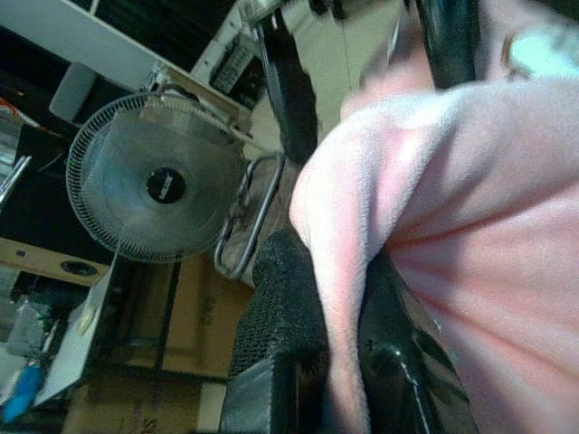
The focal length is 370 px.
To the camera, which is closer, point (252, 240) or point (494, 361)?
point (494, 361)

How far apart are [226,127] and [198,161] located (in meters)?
0.14

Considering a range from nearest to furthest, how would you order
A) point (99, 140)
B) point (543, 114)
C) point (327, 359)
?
point (327, 359), point (543, 114), point (99, 140)

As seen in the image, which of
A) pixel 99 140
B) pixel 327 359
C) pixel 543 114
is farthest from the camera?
pixel 99 140

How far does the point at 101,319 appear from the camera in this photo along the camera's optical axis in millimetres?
1056

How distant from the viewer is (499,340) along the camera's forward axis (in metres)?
0.09

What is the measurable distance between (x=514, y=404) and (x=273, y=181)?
936 mm

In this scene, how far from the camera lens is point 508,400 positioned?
0.288 ft

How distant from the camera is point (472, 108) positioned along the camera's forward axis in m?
0.08

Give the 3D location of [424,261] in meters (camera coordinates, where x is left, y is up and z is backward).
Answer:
(-0.034, -0.011, -0.095)

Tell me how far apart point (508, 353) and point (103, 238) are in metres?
0.99

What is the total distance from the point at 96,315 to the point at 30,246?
0.867 ft

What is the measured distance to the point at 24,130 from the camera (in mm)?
1131

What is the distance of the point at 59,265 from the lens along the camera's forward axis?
1.10 metres

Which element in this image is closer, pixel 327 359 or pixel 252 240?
pixel 327 359

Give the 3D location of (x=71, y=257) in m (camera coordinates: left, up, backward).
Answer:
(0.636, -0.111, -1.056)

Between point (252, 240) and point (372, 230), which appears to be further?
point (252, 240)

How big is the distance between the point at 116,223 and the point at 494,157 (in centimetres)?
95.3

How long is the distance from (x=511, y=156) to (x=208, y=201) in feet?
2.98

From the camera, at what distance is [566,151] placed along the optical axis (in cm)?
8.9

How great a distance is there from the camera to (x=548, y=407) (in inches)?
3.43

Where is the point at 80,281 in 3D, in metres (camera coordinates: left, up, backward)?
(0.694, -0.208, -1.208)

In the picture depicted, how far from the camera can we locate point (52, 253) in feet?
3.39
